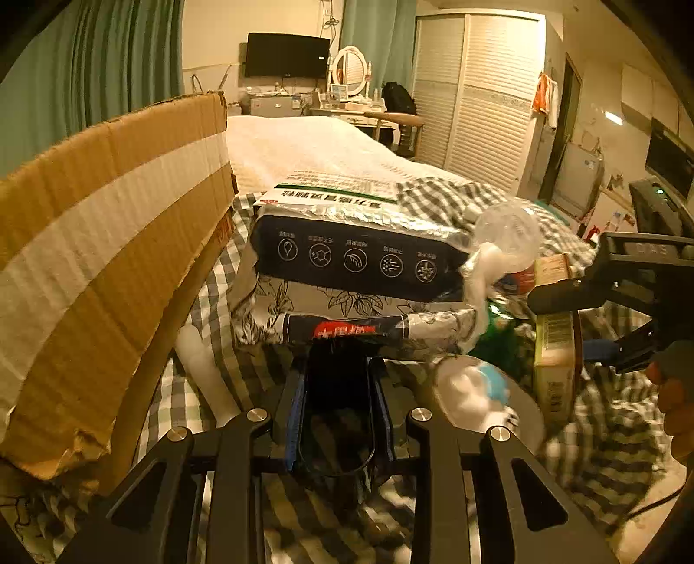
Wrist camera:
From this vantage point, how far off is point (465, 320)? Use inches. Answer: 4.5 in
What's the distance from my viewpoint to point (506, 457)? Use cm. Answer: 5.1 cm
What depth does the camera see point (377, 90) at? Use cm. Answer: 206.2 cm
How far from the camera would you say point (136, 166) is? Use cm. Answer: 9.4 cm
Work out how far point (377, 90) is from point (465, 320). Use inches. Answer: 112.7 in
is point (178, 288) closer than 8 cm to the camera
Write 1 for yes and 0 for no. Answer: 0
